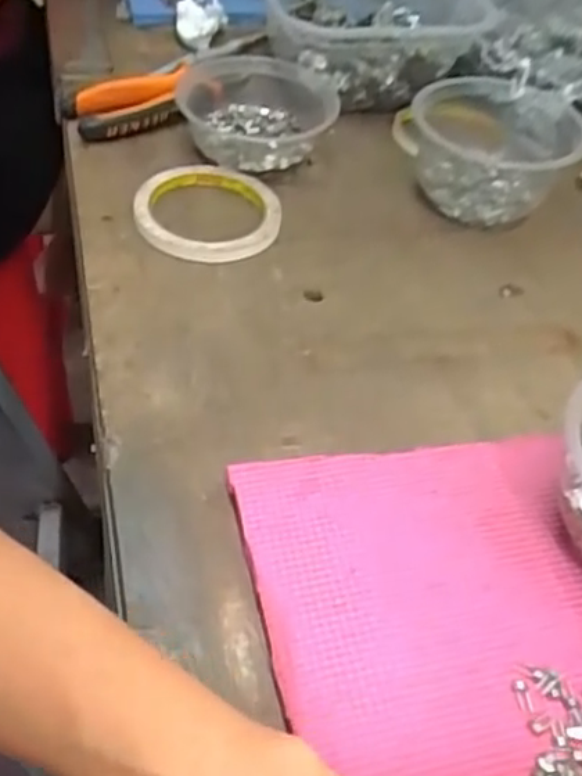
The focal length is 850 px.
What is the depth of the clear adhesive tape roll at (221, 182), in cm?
57.4
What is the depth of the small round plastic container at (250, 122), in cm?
63.6
